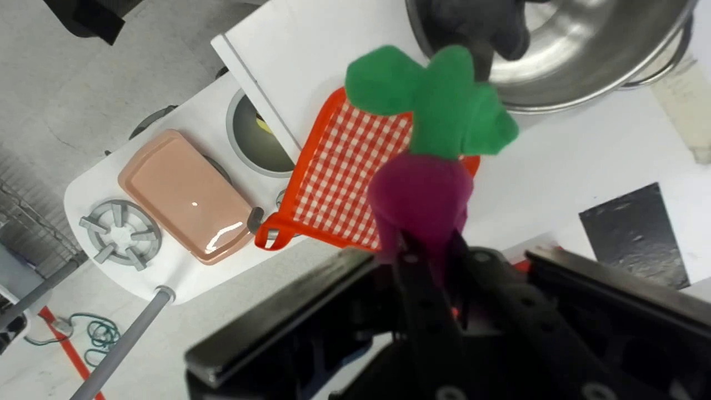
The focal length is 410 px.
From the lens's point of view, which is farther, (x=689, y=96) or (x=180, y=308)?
(x=180, y=308)

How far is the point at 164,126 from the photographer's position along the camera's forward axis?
65.5cm

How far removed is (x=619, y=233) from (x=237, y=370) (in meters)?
0.27

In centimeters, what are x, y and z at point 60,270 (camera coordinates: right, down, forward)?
(-80.4, 19.4, 111.5)

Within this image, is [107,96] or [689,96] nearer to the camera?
[689,96]

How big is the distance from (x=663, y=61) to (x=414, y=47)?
12.8 cm

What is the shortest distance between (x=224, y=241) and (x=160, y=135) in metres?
0.20

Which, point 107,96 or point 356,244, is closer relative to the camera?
point 356,244

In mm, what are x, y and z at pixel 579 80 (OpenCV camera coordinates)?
(105, -56, 191)

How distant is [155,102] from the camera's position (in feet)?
3.56

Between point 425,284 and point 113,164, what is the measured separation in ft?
2.37

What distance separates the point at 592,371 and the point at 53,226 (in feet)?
4.71

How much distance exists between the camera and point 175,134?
0.63m

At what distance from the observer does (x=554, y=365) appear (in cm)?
7.5

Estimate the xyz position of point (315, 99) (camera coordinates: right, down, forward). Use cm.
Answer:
(-2.4, -6.2, 24.9)

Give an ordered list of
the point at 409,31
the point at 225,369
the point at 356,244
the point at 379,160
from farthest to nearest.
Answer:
the point at 356,244, the point at 379,160, the point at 409,31, the point at 225,369

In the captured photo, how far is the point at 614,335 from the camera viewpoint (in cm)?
10.4

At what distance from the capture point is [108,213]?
71.4 cm

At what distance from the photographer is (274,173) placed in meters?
0.67

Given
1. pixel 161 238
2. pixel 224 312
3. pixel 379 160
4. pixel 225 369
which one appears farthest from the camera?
pixel 224 312

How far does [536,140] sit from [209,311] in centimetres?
133.4

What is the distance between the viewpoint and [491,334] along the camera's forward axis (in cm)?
9.7

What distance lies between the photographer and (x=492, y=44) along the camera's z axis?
0.653 feet
